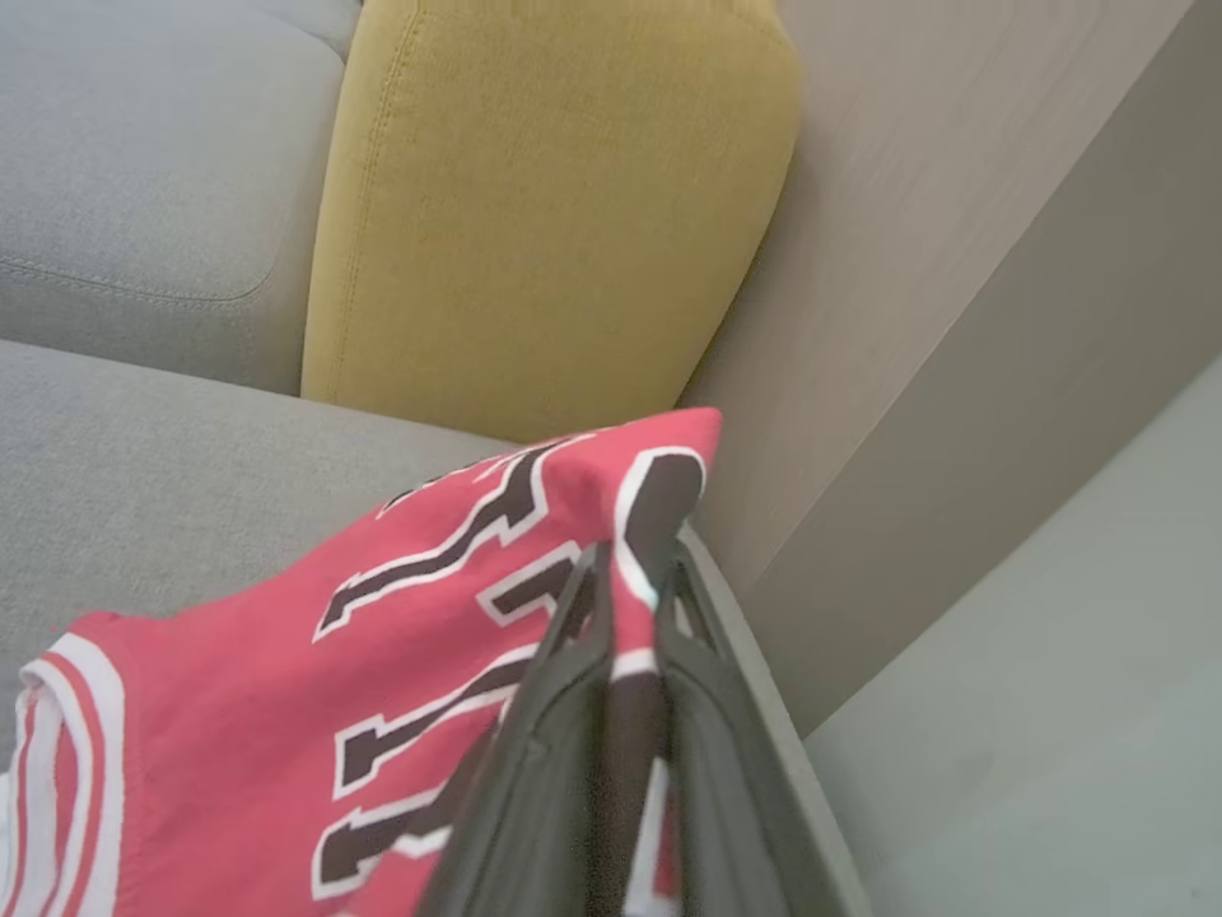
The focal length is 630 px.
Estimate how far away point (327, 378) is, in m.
0.487
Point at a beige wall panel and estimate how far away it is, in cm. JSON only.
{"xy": [956, 319], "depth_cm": 33.2}
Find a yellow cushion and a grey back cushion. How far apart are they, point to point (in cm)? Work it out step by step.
Yellow cushion: pixel (537, 204), depth ≈ 39.9 cm
Grey back cushion: pixel (40, 167), depth ≈ 45.2 cm
Offset across the image ≈ 39.3 cm
Depth offset = 45.2 - 39.9 = 5.3 cm
Straight-line distance = √(offset across the image² + depth offset²) = √(39.3² + 5.3²) = 39.7 cm
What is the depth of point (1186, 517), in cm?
39.1
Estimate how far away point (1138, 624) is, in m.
0.406
